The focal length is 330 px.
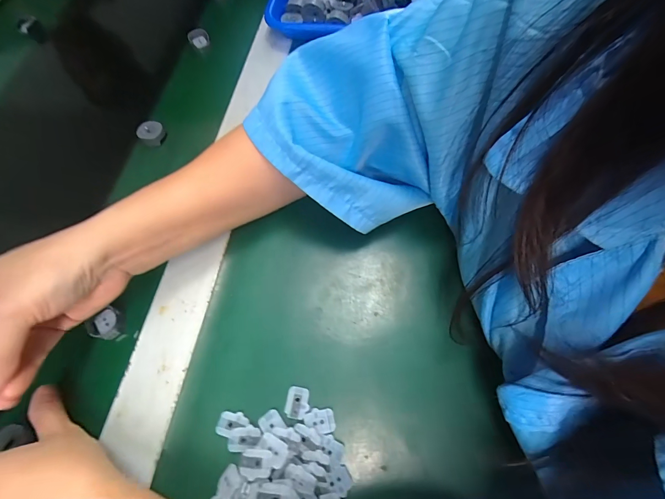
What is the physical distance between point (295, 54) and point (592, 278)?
25.2cm

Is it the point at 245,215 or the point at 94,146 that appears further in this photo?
the point at 94,146

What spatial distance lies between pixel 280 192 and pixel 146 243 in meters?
0.11

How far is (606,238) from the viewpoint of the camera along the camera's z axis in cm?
15.9

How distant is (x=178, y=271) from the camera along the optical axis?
0.30 m

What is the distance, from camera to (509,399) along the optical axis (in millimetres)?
183

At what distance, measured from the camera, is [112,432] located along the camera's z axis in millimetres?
244

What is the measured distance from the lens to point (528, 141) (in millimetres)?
156

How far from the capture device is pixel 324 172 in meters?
0.25

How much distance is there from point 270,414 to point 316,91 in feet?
0.82

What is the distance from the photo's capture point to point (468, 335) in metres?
0.24

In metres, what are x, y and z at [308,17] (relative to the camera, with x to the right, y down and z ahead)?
(-0.028, -0.272, 0.385)

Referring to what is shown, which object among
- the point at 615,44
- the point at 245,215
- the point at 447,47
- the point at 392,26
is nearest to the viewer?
the point at 615,44

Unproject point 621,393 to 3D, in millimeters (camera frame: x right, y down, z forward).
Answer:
(117, 58, 132)

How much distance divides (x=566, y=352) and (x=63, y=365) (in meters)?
0.36

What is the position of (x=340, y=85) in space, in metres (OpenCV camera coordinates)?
(0.006, -0.123, 0.247)

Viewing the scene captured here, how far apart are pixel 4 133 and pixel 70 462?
0.40m

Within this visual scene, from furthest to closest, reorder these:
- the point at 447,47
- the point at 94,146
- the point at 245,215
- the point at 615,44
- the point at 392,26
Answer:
the point at 94,146 → the point at 245,215 → the point at 392,26 → the point at 447,47 → the point at 615,44

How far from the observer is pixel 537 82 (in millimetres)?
157

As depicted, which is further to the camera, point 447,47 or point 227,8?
point 227,8

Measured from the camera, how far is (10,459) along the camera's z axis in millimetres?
192

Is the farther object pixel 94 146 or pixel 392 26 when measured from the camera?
pixel 94 146

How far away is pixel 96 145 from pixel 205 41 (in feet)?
0.67
